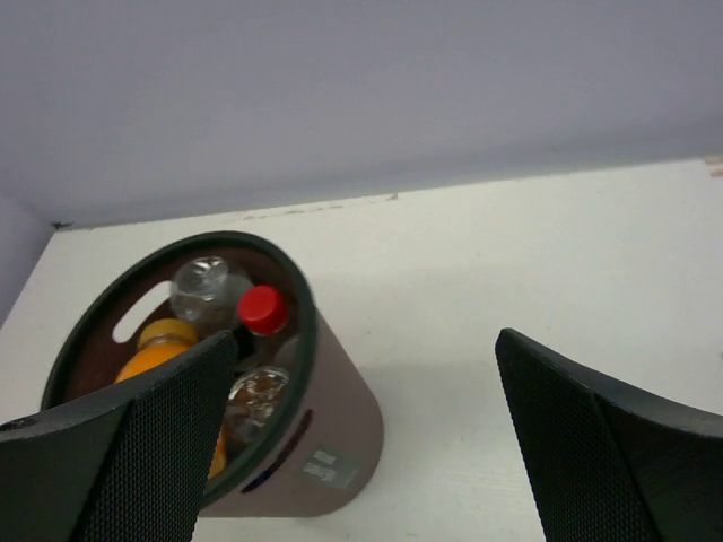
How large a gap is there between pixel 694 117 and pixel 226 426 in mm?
601

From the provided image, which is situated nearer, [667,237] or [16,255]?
[667,237]

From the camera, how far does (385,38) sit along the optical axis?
0.474 metres

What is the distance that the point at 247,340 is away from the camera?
0.324m

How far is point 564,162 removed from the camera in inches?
22.91

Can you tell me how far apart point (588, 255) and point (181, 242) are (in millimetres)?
427

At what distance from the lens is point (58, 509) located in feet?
0.214

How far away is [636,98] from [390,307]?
373mm

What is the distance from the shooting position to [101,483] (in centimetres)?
7.5

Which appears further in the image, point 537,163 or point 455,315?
point 537,163

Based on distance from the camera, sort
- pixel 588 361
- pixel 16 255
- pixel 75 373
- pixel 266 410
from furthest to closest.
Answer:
1. pixel 16 255
2. pixel 588 361
3. pixel 75 373
4. pixel 266 410

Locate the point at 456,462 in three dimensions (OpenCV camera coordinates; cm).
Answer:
(8.4, 18.0, 43.2)

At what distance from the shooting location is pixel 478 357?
47.9 cm

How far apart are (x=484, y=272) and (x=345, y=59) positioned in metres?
0.293

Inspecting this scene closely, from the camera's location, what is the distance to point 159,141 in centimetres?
63.7

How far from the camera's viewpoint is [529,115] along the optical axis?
53.8cm

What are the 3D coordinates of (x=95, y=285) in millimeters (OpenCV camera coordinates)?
(-443, 11, 708)

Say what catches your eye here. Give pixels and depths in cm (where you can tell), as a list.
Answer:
- clear bottle (203,281)
- table (542,271): 51.0 cm
- red-capped bottle (264,307): 30.2 cm
- bin (339,418): 32.3 cm
